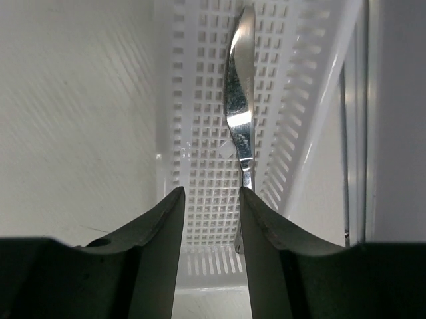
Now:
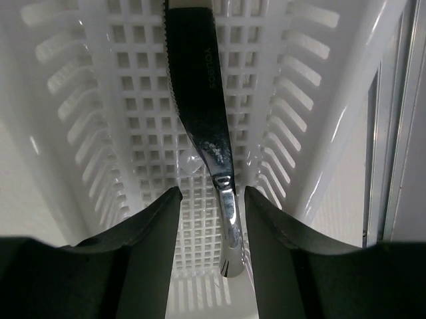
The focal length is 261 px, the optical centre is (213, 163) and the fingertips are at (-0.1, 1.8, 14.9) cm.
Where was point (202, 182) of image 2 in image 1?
[231, 165]
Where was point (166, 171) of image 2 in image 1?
[209, 155]
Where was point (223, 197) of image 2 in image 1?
[246, 175]
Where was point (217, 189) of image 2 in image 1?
[242, 169]
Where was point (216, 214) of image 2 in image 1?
[237, 194]
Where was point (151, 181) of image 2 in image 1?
[199, 162]
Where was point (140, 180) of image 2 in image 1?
[191, 161]
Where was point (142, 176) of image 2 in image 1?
[193, 158]
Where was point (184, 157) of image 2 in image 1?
[223, 145]
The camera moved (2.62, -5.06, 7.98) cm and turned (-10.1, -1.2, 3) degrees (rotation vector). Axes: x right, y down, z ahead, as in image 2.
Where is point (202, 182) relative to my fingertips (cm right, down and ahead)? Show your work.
In image 1: (231, 165)
Lens distortion: small
Without the rotation = (231, 165) rotated by (10.1, 1.2, -3) degrees = (236, 117)
Parallax in y = 117 - 182 = -65 px
Pixels from centre = 117 - 163 = -46 px
Depth = (focal length * move down - pixels from centre * move ahead) / parallax = (261 * (-5.06) - (-46) * 7.98) / (-65) = (-1320.66 - (-367.08)) / (-65) = -953.58 / (-65) = 14.7 cm
Right of the camera = (x - centre x) * depth / focal length = (202 - 213) * 14.7 / 261 = -0.6 cm
Down from the camera = (y - centre y) * depth / focal length = (182 - 163) * 14.7 / 261 = 1.1 cm
From the fingertips = (right, down, depth) - fingertips = (-0.6, 1.1, 14.7) - (-0.1, 1.8, 14.9) = (-0.5, -0.7, -0.2) cm
Would closing now pinch that exact spot? yes
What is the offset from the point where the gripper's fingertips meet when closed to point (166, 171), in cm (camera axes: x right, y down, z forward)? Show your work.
In image 1: (209, 155)
Lens distortion: small
Without the rotation = (209, 155) rotated by (10.1, 1.2, -3) degrees = (213, 108)
Parallax in y = 108 - 171 = -63 px
Pixels from centre = 108 - 163 = -55 px
Depth = (focal length * move down - pixels from centre * move ahead) / parallax = (261 * (-5.06) - (-55) * 7.98) / (-63) = (-1320.66 - (-438.9)) / (-63) = -881.76 / (-63) = 14.0 cm
Right of the camera = (x - centre x) * depth / focal length = (166 - 213) * 14.0 / 261 = -2.5 cm
Down from the camera = (y - centre y) * depth / focal length = (171 - 163) * 14.0 / 261 = 0.4 cm
From the fingertips = (right, down, depth) - fingertips = (-2.5, 0.4, 14.0) - (-0.1, 1.8, 14.9) = (-2.4, -1.4, -0.9) cm
Would closing now pinch that exact spot? maybe
